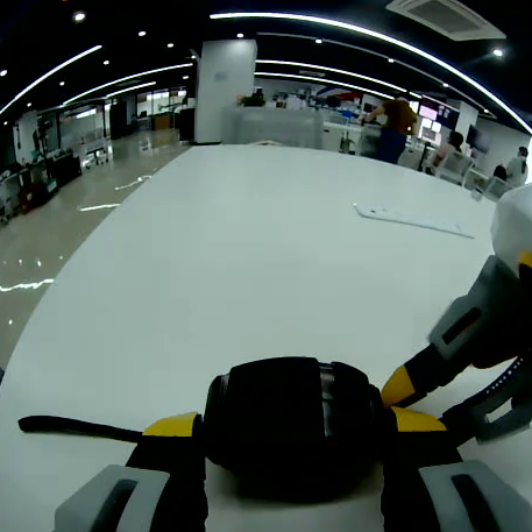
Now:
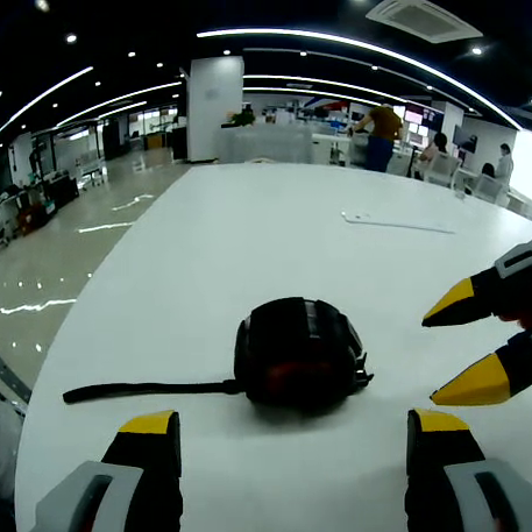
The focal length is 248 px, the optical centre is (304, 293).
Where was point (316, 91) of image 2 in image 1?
[329, 80]
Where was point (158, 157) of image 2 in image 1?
[165, 138]
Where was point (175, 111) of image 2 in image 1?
[184, 92]
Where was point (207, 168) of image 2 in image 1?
[210, 148]
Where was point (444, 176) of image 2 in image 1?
[455, 174]
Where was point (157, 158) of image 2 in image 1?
[164, 139]
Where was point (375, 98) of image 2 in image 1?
[389, 91]
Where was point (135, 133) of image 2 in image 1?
[143, 113]
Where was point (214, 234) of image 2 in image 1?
[203, 223]
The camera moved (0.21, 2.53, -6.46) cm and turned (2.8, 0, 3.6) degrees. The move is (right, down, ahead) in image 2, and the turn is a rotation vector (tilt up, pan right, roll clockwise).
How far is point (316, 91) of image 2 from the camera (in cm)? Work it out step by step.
In image 1: (329, 80)
Lens distortion: too large to triangulate
Depth ≈ 478.2 cm
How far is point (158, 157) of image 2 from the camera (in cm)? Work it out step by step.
In image 1: (165, 138)
Lens distortion: too large to triangulate
Depth ≈ 443.0 cm
